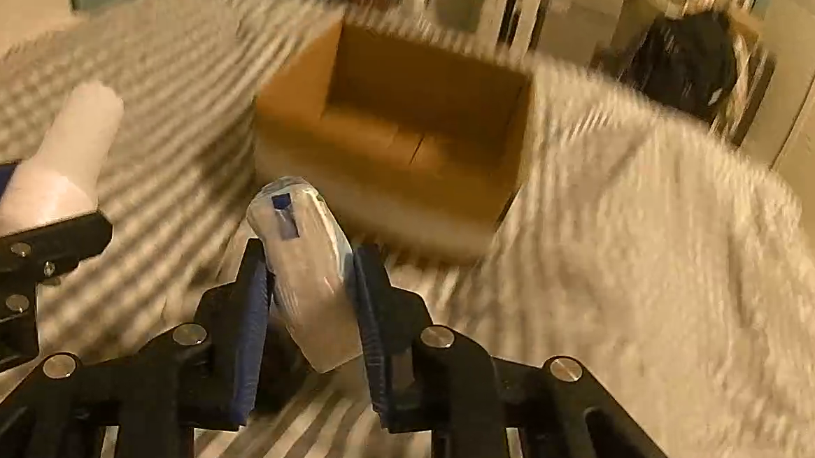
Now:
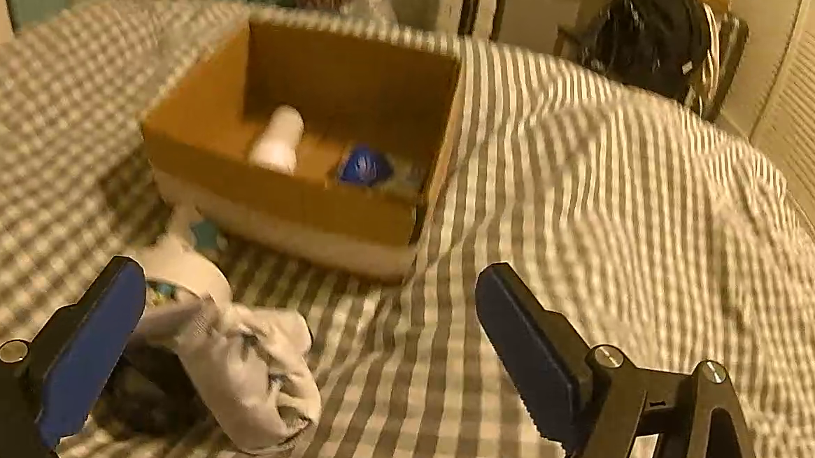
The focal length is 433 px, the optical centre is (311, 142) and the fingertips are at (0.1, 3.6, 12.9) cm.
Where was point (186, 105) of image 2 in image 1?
[293, 90]
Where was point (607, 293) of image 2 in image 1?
[644, 289]
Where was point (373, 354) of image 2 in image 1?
[461, 320]
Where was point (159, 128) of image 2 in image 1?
[271, 109]
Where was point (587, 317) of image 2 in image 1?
[629, 307]
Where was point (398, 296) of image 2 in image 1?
[476, 275]
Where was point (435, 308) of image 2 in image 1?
[513, 287]
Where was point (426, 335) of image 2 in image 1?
[509, 308]
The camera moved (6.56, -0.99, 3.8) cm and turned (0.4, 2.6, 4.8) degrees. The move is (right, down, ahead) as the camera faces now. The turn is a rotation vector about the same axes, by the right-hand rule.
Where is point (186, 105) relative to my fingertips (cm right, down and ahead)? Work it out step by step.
Match in image 1: (293, 90)
Lens distortion: small
Without the rotation = (293, 90) rotated by (-0.4, -2.6, -4.8) degrees = (269, 95)
Shift in x = 269 - 186 = 83 px
Pixels from centre = 269 - 311 = -42 px
Depth = (focal length × move right - pixels from centre × move ahead) / shift = (433 × 6.56 - (-42) × 3.8) / 83 = (2840.48 - (-159.6)) / 83 = 3000.08 / 83 = 36.1 cm
Right of the camera ≈ -10.8 cm
Down from the camera ≈ -3.3 cm
Offset = (right, down, depth) - fingertips = (-10.8, -3.3, 36.1) - (0.1, 3.6, 12.9) = (-10.9, -6.9, 23.2) cm
Between the fingers? no
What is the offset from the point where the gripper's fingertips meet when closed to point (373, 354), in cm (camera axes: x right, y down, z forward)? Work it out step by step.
Match in image 1: (461, 320)
Lens distortion: too large to triangulate
Depth by eye ≈ 24.2 cm
Right of the camera ≈ 3.8 cm
Down from the camera ≈ 13.0 cm
Offset = (right, down, depth) - fingertips = (3.8, 13.0, 24.2) - (0.1, 3.6, 12.9) = (3.7, 9.4, 11.3) cm
Between the fingers? no
